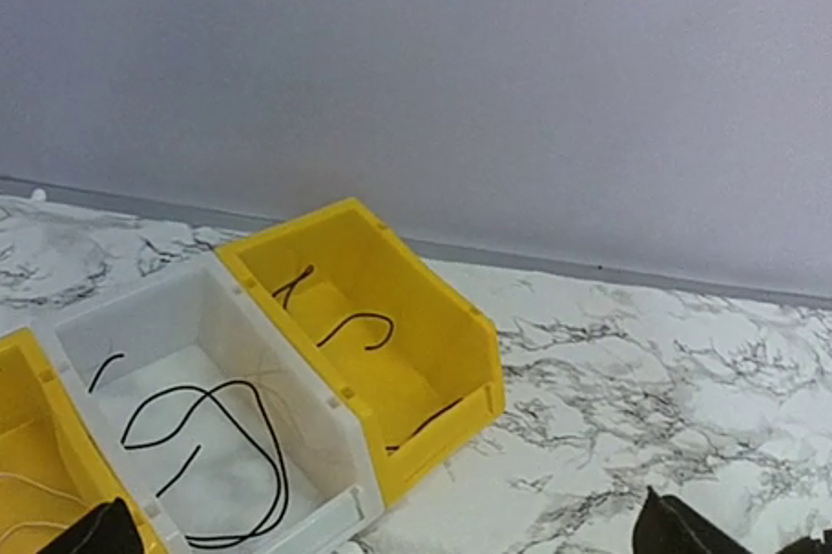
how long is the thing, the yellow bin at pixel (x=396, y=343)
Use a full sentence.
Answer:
In the real world, the longest dimension of the yellow bin at pixel (x=396, y=343) is about 18.1 centimetres.
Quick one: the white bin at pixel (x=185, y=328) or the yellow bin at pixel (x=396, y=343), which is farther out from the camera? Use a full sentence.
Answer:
Of the yellow bin at pixel (x=396, y=343) and the white bin at pixel (x=185, y=328), the one farther from the camera is the yellow bin.
